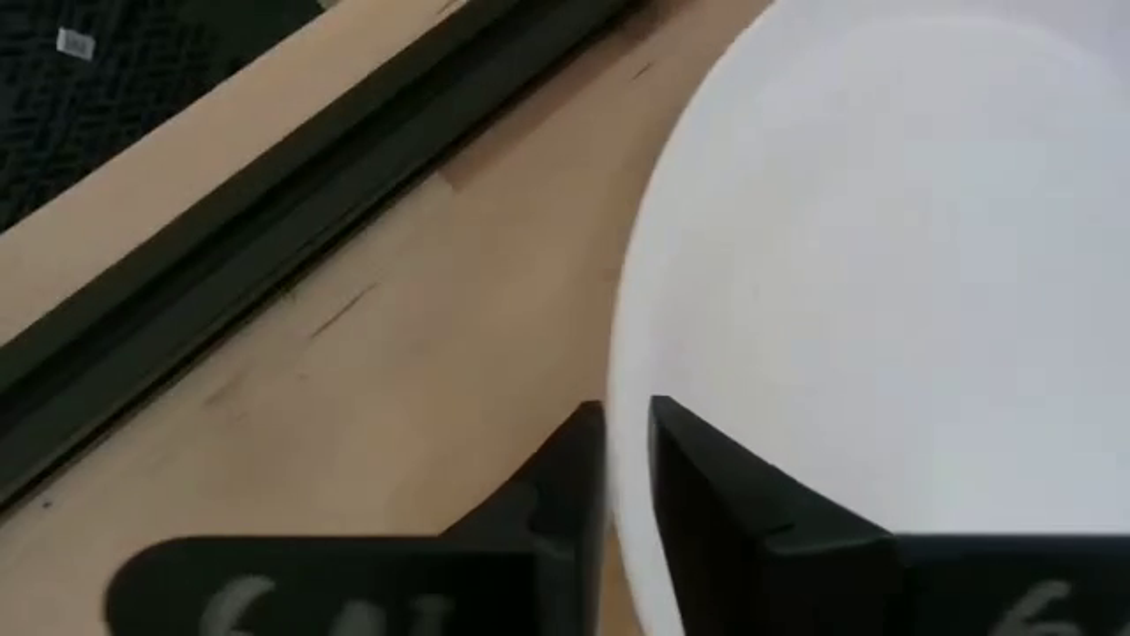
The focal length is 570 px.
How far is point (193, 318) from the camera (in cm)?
10.1
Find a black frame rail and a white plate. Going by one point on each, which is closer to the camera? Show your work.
Black frame rail: pixel (128, 333), depth ≈ 9.6 cm
White plate: pixel (873, 311), depth ≈ 13.6 cm
Depths: 9.6 < 13.6
Closer: black frame rail
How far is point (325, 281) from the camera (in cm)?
11.3
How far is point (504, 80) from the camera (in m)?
0.11
